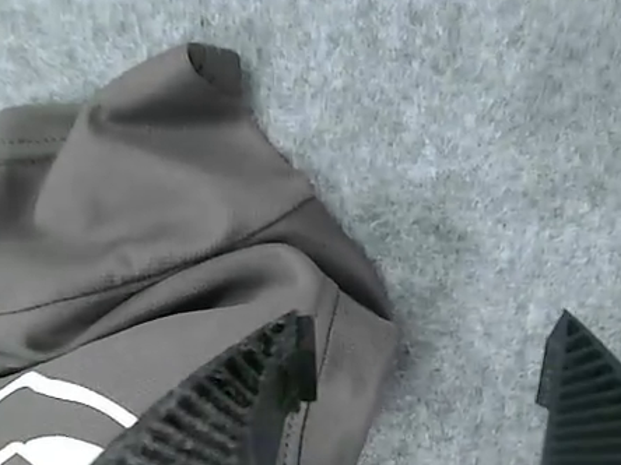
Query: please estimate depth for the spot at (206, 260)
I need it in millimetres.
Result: Maybe 218 mm.
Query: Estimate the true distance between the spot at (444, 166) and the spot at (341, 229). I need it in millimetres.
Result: My estimate is 40 mm.
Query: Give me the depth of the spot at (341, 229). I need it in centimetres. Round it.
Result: It's about 21 cm away.
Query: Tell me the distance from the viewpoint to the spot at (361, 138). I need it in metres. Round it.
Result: Around 0.21 m.
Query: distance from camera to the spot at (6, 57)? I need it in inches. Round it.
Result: I'd estimate 8 in.
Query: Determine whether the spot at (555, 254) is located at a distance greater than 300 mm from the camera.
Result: no
